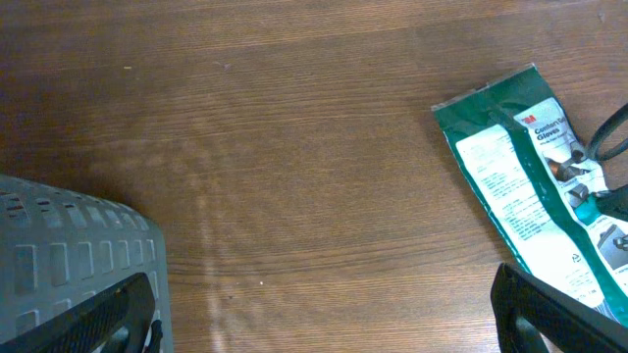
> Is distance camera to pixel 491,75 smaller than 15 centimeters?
nope
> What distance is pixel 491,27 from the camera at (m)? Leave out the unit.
0.369
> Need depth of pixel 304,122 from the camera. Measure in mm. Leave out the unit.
369
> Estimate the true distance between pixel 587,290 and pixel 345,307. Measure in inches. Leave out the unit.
9.4
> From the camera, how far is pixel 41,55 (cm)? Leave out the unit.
40.8
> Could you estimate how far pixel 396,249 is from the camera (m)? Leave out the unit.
0.342
